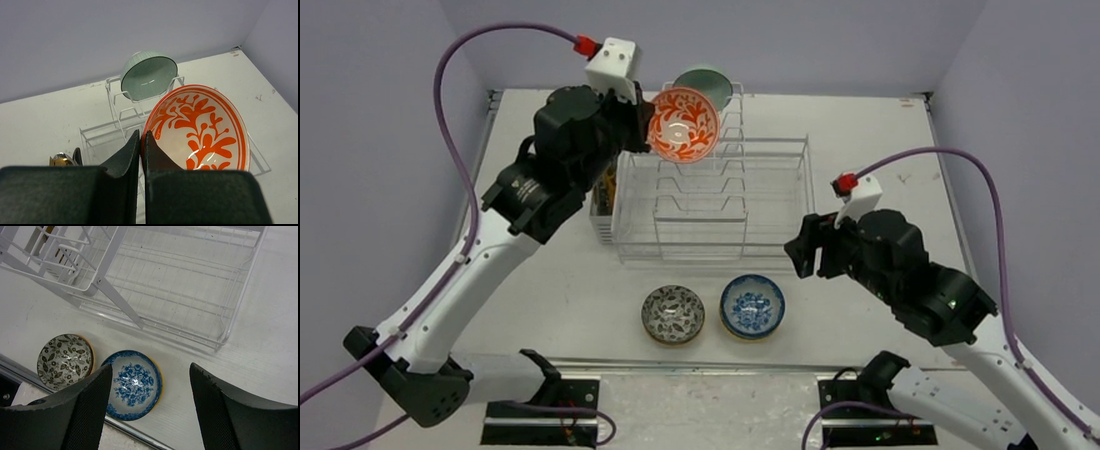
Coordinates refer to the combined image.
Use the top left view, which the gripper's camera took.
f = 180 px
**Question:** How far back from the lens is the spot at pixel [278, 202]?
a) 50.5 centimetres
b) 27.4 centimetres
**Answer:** a)

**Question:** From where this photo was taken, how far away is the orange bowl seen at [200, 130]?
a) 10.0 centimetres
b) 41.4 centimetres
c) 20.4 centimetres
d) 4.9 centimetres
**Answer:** c)

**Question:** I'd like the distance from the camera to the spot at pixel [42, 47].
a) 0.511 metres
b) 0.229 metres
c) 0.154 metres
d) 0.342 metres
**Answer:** a)

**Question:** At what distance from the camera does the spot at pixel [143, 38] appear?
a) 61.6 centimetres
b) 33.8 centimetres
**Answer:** a)

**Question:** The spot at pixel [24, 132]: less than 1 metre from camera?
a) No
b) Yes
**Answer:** b)

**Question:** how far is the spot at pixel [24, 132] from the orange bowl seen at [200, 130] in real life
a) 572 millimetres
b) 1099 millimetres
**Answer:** a)

